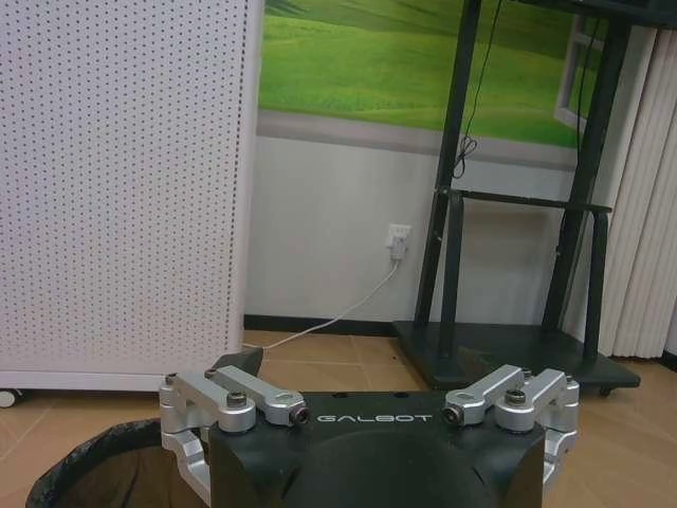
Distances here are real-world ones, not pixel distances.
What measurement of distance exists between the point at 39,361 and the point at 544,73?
1.748 metres

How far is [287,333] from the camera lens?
1.532m

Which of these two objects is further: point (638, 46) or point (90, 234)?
point (638, 46)

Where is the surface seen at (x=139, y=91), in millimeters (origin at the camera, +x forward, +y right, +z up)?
(835, -406, 341)

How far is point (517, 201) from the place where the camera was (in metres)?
1.230

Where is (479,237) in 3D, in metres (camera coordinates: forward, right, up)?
(1.579, 0.530, 0.086)

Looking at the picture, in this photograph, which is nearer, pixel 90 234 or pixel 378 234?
pixel 90 234

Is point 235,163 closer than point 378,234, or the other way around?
point 235,163

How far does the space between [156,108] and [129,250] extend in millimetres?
306

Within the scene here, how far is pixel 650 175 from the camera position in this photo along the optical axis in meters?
1.453

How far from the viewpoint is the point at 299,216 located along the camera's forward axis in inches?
57.93

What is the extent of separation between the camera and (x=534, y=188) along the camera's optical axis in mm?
1563

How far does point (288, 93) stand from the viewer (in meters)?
1.369

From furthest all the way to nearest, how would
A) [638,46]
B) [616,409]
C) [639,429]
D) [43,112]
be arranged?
[638,46], [616,409], [639,429], [43,112]

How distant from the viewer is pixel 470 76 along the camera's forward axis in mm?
1432

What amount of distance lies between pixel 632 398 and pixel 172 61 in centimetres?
162.0

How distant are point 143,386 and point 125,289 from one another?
0.245 m

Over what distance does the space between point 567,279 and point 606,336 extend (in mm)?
277

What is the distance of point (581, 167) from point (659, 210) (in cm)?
33.3

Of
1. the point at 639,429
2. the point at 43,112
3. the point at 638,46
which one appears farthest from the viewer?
the point at 638,46

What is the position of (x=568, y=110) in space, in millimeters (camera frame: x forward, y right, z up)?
(1509, 836, 547)

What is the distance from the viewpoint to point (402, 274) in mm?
1572

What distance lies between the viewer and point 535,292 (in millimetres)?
1668
